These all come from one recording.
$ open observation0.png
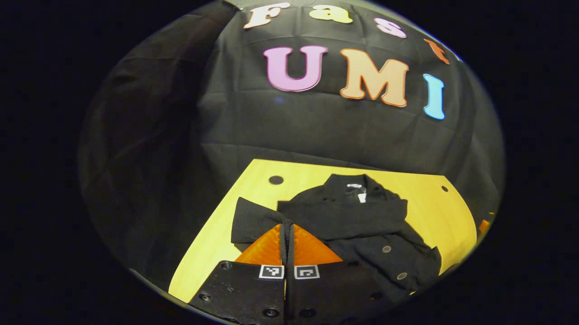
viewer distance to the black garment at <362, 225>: 27.8 centimetres.
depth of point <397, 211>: 30.5 centimetres.
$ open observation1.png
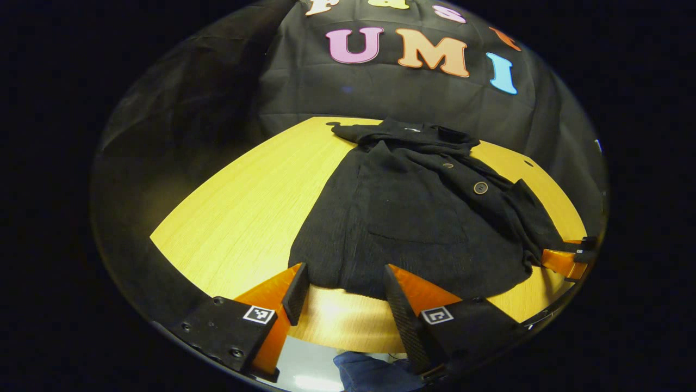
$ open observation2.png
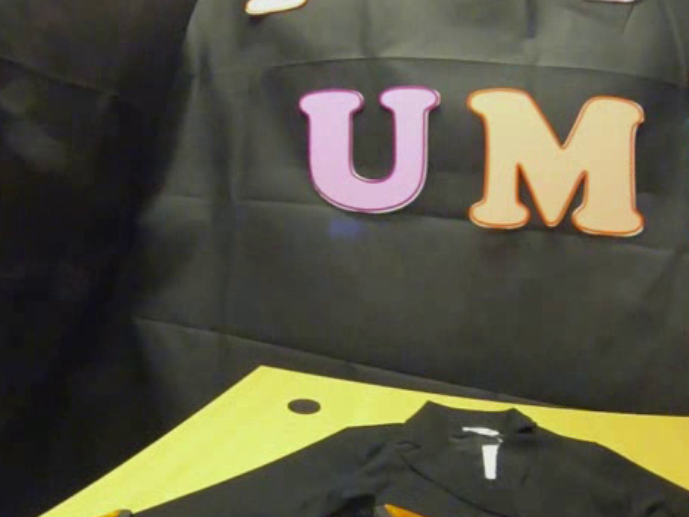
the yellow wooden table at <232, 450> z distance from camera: 50.4 centimetres.
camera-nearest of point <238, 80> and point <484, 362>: Point <484, 362>.
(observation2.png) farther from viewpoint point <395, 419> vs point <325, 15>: Point <325, 15>.
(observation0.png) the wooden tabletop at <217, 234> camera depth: 25.2 centimetres.
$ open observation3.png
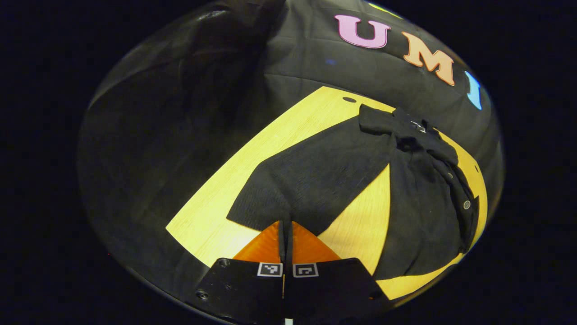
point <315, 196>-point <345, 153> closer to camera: Point <315, 196>.
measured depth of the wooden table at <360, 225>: 13.2 centimetres.
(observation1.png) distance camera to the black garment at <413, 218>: 18.1 centimetres.
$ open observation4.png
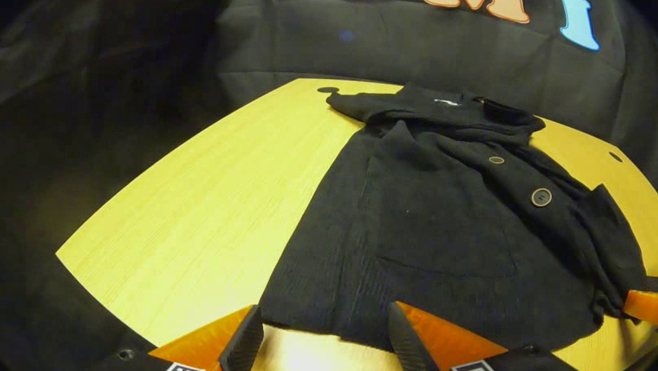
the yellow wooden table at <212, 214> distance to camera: 21.8 centimetres.
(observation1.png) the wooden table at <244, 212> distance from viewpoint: 19.2 centimetres.
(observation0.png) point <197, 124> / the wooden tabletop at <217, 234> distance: 68.1 centimetres.
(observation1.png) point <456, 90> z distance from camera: 51.5 centimetres.
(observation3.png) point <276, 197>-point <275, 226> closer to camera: Point <275, 226>.
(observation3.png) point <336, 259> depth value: 7.3 centimetres.
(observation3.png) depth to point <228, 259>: 6.3 centimetres.
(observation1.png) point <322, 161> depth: 29.9 centimetres.
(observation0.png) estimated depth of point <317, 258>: 7.7 centimetres.
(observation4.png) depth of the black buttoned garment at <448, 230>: 19.4 centimetres.
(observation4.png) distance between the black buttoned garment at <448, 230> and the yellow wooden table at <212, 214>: 20.7 centimetres.
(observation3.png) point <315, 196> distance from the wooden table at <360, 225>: 6.8 centimetres.
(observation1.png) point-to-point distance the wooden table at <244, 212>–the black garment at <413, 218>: 20.5 centimetres.
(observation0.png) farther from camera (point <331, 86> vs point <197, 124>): Point <197, 124>.
